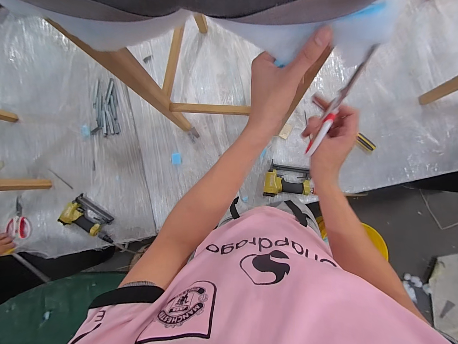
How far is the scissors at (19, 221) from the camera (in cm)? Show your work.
Opposite edges: (19, 197), (6, 233)
Actual size across the view ≈ 16.0 cm
Size in pixels = √((19 − 6)² + (233 − 197)²) = 38 px
Focal length ≈ 200 px
Distance from the camera = focal length × actual size ÷ size in pixels = 200 × 16.0 ÷ 38 = 84.2 cm
